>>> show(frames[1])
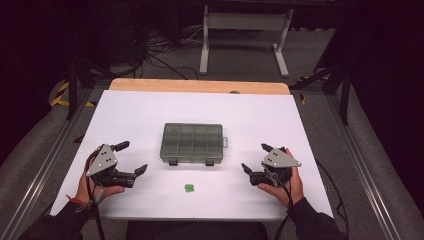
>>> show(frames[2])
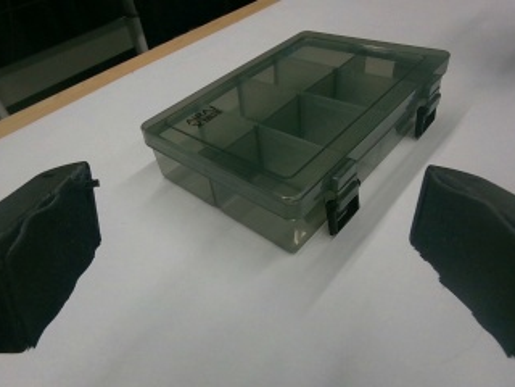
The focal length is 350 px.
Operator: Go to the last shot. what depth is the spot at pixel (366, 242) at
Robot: 20 cm
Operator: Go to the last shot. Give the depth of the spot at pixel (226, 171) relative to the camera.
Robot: 19 cm
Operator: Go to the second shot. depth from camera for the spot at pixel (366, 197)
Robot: 23 cm
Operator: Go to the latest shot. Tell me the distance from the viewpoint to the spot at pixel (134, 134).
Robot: 32 cm
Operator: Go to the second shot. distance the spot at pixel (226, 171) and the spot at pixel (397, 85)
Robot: 14 cm
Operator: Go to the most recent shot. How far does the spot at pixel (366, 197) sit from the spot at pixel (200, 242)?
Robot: 11 cm
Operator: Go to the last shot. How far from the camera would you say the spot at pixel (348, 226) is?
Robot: 22 cm
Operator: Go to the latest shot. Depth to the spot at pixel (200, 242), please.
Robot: 22 cm
